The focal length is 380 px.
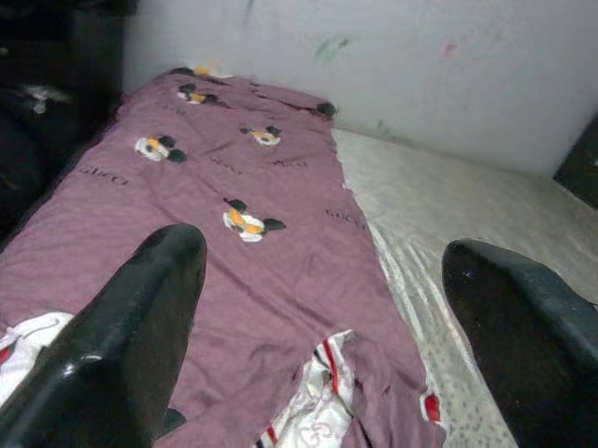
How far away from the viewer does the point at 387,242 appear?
0.875 meters

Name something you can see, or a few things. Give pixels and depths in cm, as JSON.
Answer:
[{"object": "blanket", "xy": [234, 242], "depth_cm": 68.8}]

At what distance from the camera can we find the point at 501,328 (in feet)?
0.251

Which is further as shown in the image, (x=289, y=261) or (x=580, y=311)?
(x=289, y=261)

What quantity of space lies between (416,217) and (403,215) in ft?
0.133

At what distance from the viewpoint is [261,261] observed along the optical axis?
663 mm

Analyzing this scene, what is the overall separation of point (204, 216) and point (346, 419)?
0.452 metres

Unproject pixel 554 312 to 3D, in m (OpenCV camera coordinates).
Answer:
(0.043, 0.015, 0.064)

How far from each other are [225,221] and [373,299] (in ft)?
1.027

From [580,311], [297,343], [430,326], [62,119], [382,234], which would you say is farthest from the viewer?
[62,119]

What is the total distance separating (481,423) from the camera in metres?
0.537

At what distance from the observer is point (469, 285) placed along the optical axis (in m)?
0.090

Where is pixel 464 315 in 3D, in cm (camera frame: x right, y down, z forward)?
(4.0, 2.3, 9.2)

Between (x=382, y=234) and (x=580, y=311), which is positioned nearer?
(x=580, y=311)

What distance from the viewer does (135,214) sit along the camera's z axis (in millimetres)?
681

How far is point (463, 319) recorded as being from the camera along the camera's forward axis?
0.304 feet

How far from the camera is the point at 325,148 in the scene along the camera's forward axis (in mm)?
1162

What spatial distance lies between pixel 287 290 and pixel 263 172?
1.352 ft
